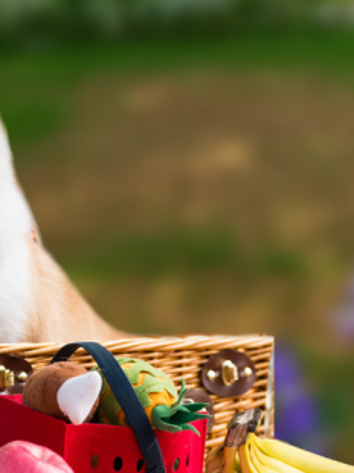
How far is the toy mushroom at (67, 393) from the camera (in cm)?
269.5
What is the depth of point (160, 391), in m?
2.711
